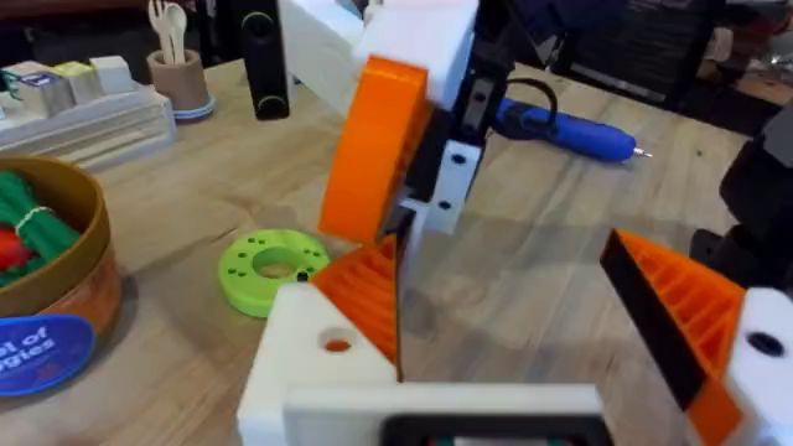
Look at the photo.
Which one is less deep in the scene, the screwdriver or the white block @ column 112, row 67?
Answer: the white block
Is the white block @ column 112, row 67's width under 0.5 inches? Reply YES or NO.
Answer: NO
